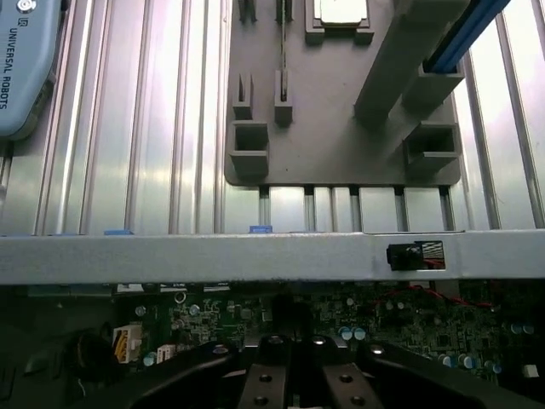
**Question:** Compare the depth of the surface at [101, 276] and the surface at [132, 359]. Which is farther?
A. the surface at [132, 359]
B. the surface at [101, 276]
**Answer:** A.

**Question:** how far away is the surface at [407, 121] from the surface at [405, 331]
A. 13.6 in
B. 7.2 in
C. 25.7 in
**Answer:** B.

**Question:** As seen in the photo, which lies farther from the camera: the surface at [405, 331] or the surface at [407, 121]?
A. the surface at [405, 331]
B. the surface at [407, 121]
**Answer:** B.

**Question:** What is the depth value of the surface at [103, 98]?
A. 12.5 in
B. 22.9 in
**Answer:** A.

